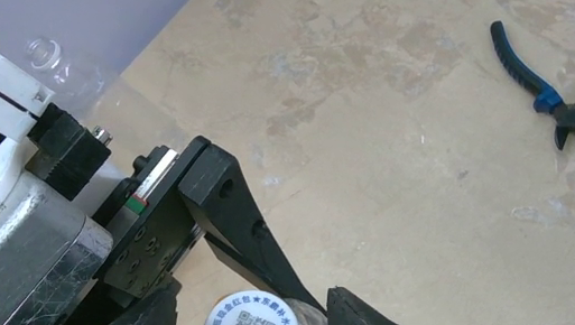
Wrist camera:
> I want to know how far the table at pixel (447, 164) is from the camera.
[A] 84.8 cm
[B] 25.0 cm
[C] 46.0 cm
[D] 13.6 cm
C
> I want to know how far the pliers at pixel (573, 118) is from the camera.
[A] 41.8 cm
[B] 25.6 cm
A
> I want to know how far the spot at pixel (239, 25) is from the camera.
[A] 37.9 cm
[B] 65.0 cm
B
> I want to know how far the spot at pixel (243, 149) is from the camera.
[A] 12.9 cm
[B] 56.0 cm
[C] 26.9 cm
B
